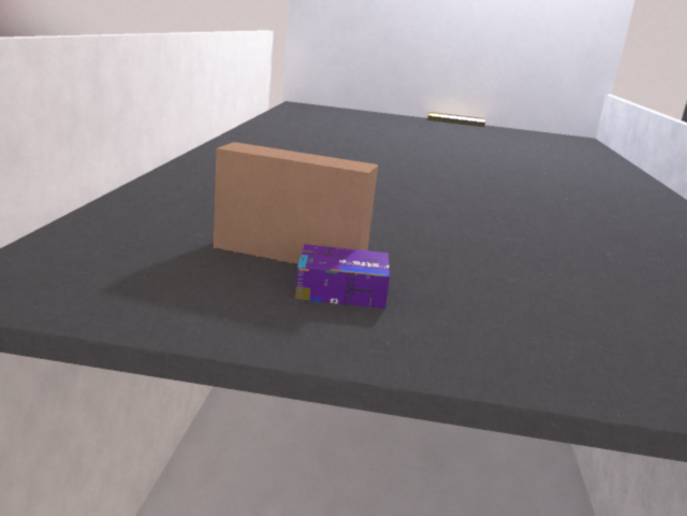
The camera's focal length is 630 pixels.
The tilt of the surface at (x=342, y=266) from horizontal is 1 degree.
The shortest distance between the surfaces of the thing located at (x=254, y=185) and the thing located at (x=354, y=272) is 14mm.
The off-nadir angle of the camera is 69 degrees.
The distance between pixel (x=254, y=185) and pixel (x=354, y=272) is 200mm.
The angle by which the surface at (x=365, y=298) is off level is 90 degrees.
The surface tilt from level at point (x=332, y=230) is 90 degrees.
